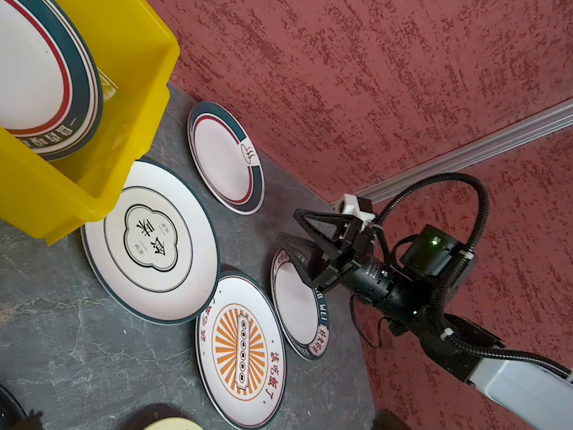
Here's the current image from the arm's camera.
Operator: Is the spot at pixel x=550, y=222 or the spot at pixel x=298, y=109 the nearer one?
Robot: spot at pixel x=298, y=109
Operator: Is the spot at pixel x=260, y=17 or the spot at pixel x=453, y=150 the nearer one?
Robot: spot at pixel x=260, y=17
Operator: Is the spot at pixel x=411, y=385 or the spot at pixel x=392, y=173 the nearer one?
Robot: spot at pixel x=411, y=385
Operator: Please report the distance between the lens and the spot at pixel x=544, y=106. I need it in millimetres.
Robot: 800
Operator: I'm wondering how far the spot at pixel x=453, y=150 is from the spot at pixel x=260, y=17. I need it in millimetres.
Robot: 571
